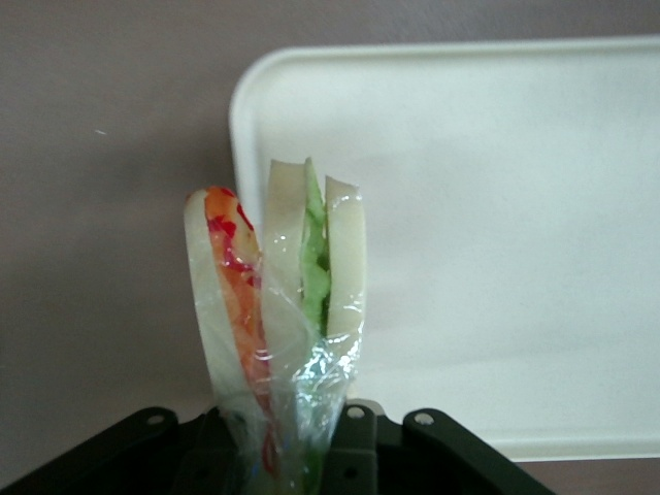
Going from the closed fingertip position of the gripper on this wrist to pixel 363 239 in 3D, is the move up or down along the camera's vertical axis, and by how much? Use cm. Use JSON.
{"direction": "up", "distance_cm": 5.7}

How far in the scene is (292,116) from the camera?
19.9 cm

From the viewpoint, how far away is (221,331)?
0.116m

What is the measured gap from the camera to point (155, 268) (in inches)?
9.22

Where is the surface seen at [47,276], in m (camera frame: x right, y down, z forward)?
(-0.169, 0.014, 0.235)

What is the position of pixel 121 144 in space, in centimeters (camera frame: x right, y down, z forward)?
(-11.0, -5.6, 20.7)

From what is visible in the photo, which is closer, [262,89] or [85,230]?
[262,89]

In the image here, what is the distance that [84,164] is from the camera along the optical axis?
211 millimetres

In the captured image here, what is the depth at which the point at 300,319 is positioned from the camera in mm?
120

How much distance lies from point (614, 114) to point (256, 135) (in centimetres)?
18.4

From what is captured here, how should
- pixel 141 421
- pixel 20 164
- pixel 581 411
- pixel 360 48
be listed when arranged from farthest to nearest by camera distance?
pixel 581 411, pixel 20 164, pixel 360 48, pixel 141 421

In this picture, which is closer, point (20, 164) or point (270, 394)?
point (270, 394)

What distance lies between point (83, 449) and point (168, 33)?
0.583 ft

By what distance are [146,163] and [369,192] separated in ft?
0.391

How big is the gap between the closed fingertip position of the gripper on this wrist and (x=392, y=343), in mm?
100

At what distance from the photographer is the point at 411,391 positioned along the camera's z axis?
264 millimetres

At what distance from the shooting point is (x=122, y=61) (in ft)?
0.632

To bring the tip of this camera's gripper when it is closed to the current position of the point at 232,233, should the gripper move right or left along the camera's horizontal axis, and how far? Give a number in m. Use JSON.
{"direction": "left", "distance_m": 0.019}

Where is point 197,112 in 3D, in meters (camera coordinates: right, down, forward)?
(-0.069, -0.071, 0.202)

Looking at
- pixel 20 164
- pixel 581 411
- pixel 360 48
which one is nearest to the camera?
pixel 360 48

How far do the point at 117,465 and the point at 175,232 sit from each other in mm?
149

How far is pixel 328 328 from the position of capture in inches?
4.80

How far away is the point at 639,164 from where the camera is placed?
0.215m

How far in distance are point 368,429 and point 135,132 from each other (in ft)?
0.604

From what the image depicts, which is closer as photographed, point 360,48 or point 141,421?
point 141,421

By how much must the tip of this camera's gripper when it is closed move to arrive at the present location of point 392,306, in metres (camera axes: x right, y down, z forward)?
(0.048, -0.020, 0.077)

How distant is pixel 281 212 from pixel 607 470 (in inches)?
13.17
